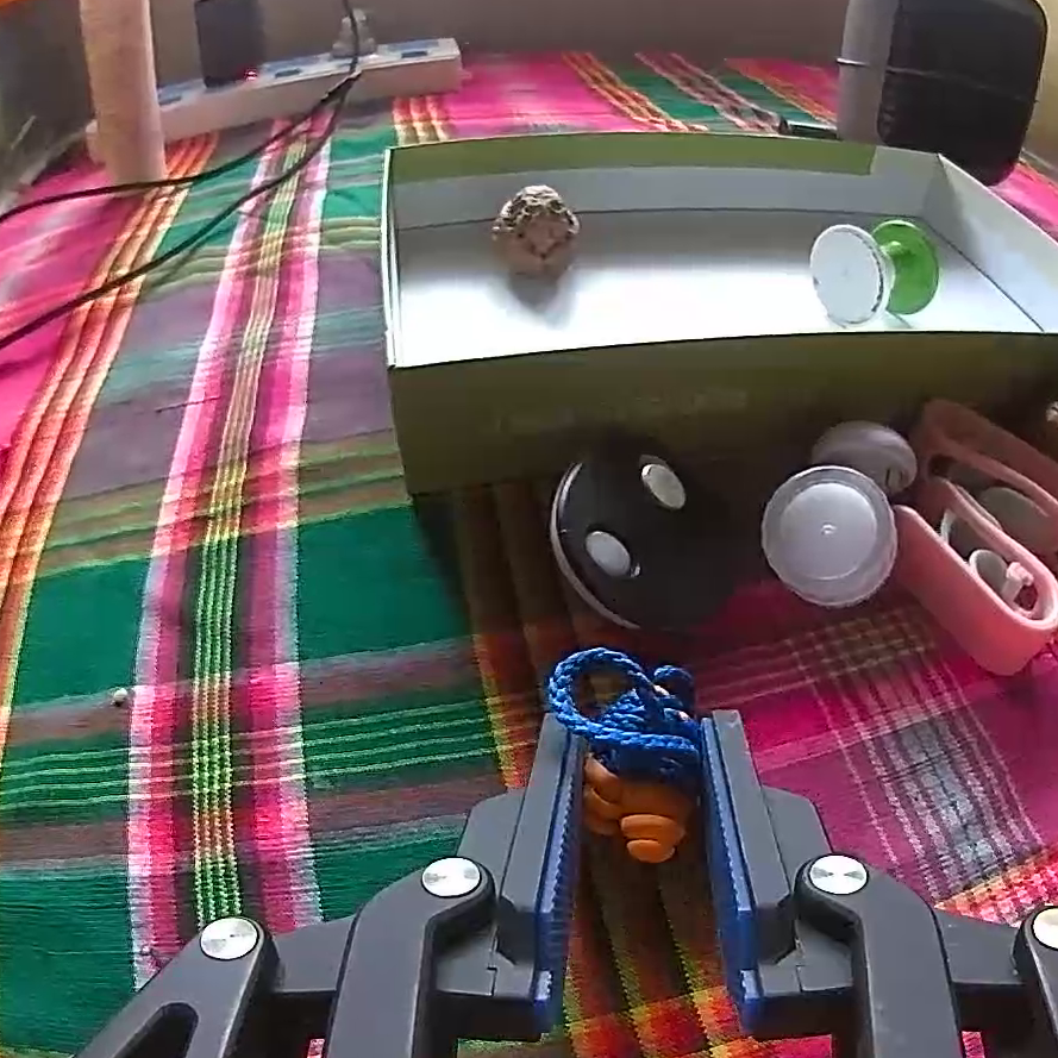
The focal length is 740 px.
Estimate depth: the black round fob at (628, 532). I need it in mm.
138 millimeters
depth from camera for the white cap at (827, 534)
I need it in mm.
143 millimeters
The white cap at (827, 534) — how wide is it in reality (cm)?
2.8 centimeters
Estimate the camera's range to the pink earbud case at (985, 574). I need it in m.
0.153 meters
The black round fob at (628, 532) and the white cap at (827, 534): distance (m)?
0.040 meters
